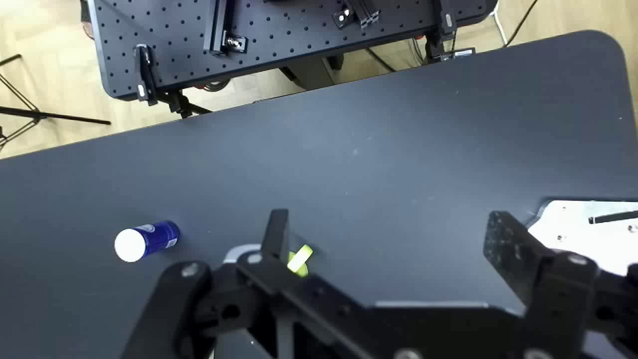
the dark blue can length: 4.3 inches
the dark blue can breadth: 1.9 inches
